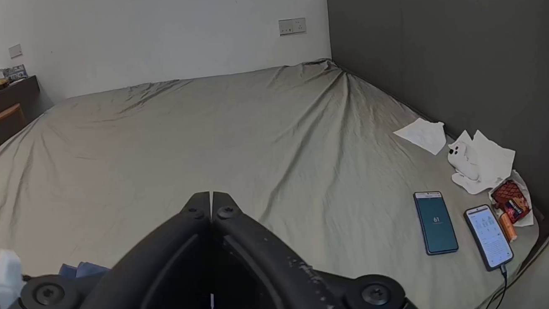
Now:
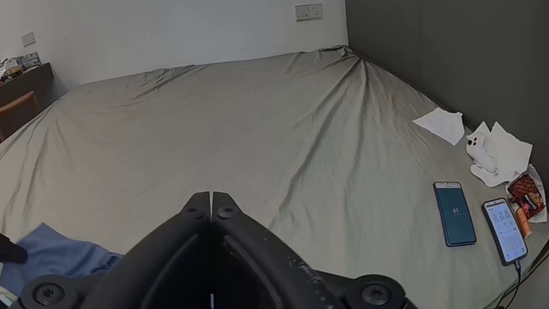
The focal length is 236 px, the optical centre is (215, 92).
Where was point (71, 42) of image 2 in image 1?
[58, 55]
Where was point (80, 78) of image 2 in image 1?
[66, 91]
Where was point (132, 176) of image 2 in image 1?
[116, 190]
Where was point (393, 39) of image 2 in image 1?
[374, 52]
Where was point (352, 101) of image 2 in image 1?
[334, 115]
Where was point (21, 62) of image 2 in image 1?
[8, 74]
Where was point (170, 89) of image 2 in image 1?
[155, 103]
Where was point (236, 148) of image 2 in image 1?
[218, 163]
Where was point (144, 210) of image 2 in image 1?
[128, 224]
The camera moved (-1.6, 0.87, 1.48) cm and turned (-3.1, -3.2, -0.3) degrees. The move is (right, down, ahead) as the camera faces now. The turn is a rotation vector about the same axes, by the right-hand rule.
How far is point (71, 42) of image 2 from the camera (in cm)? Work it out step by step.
Match in image 1: (58, 55)
Lens distortion: too large to triangulate
Depth by eye ≈ 157.9 cm
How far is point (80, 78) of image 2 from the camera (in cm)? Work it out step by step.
Match in image 1: (66, 91)
Lens distortion: too large to triangulate
Depth by eye ≈ 168.4 cm
